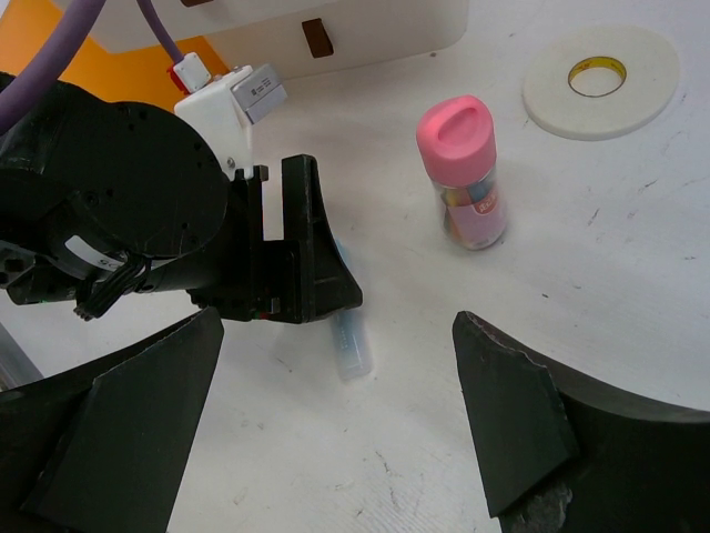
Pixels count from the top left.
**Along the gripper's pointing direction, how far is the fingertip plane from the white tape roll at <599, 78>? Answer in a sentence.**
That'd be 26.2 cm.

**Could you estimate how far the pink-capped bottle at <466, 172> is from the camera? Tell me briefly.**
Somewhere near 24.1 cm.

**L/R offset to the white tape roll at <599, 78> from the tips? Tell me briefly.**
Just about 20.2 cm right.

